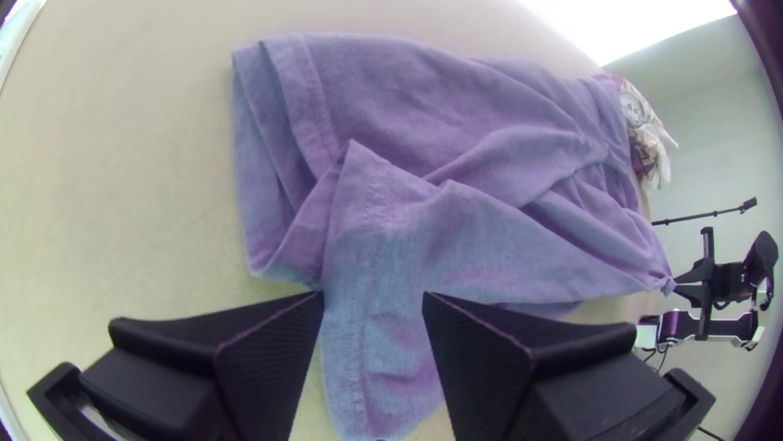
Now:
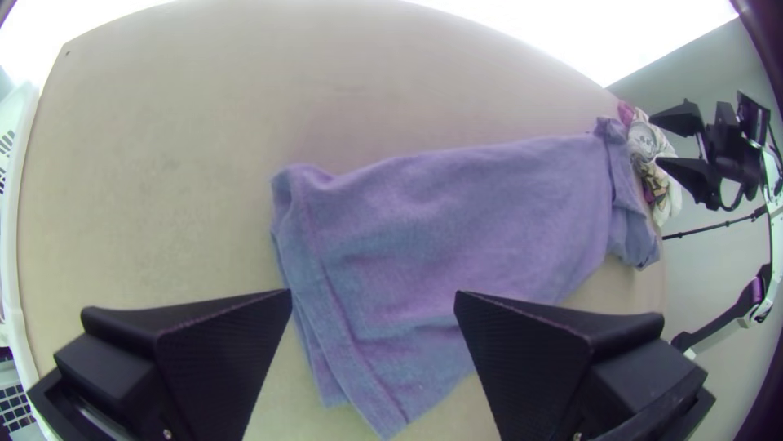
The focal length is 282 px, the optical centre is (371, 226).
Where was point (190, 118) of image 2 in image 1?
out of view
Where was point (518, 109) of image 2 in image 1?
[499, 34]
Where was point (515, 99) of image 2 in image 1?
[496, 26]
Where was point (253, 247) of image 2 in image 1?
[207, 86]
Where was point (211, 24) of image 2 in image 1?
out of view
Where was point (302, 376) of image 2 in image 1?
[234, 235]
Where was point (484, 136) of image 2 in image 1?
[463, 41]
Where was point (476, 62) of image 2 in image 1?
out of view
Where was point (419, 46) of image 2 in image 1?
out of view
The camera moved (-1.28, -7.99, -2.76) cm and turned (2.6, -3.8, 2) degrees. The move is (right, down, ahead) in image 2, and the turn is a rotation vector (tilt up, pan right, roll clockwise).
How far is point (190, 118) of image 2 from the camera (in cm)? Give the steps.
Same point in image 1: out of view, so can't triangulate
Estimated depth ~ 15.3 cm
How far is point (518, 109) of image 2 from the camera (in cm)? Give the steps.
Same point in image 1: (499, 34)
Lens distortion: too large to triangulate
Estimated depth ~ 26.9 cm
